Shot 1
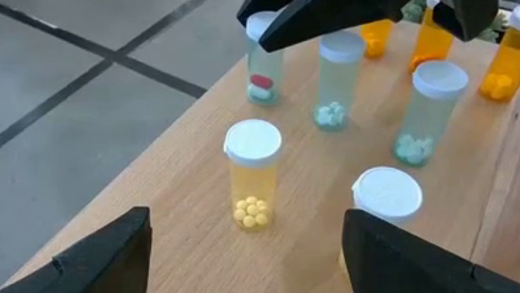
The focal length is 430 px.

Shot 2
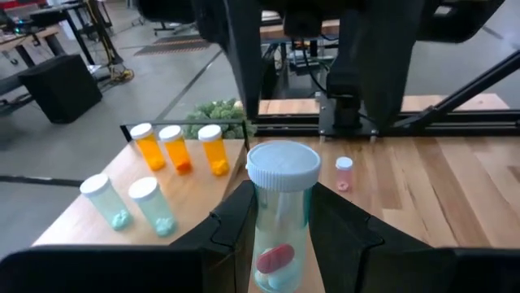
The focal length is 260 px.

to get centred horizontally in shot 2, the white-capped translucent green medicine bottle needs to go right.
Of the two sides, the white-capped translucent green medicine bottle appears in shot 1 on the right.
